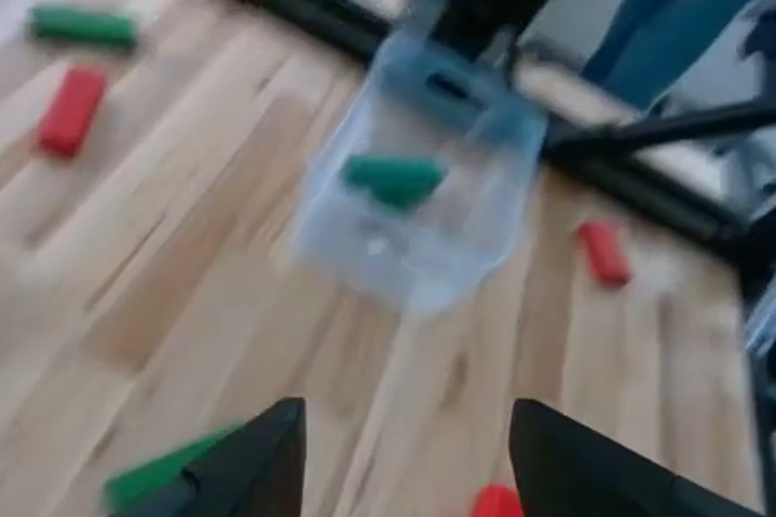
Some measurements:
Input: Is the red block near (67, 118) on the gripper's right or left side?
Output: left
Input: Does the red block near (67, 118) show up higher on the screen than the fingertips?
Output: yes
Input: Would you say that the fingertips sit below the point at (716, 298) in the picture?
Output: yes
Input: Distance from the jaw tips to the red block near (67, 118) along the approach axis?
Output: about 31.5 cm
